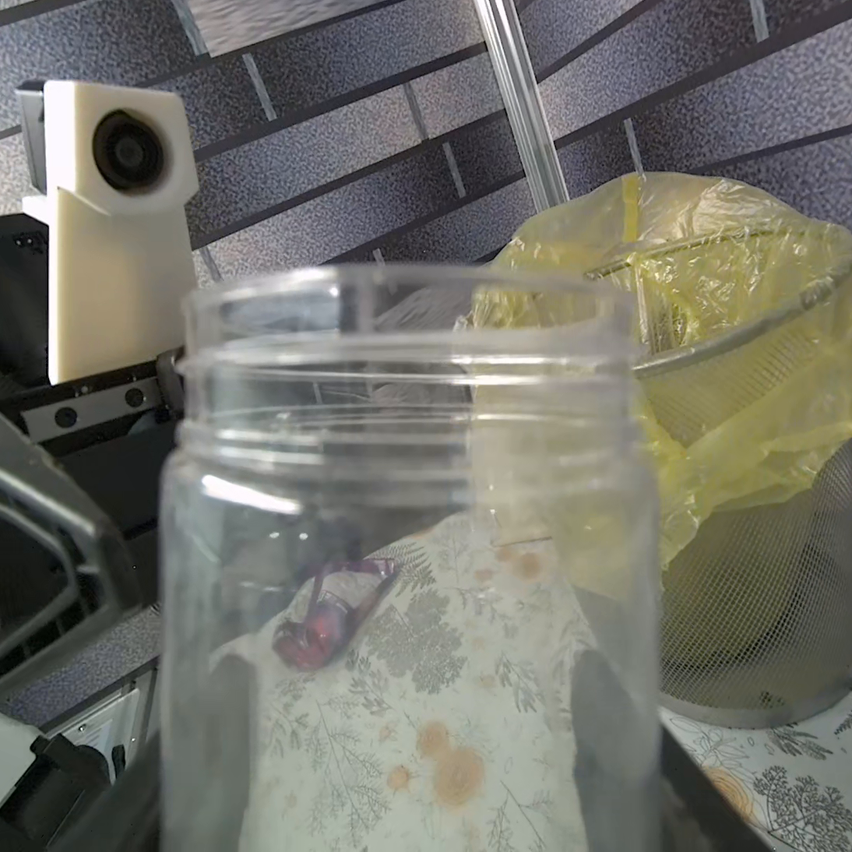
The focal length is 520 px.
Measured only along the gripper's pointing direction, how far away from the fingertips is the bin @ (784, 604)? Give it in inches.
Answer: 6.8 in
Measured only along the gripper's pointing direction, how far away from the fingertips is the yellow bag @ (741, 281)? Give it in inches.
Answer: 12.9 in
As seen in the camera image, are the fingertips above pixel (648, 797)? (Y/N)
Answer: Y
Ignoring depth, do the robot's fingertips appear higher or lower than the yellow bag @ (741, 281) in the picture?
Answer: lower
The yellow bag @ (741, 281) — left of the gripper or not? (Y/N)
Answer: N
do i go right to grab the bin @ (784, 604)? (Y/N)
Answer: Y
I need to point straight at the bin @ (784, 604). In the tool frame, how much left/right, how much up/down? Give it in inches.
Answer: right: 9.2 in, then down: 6.6 in
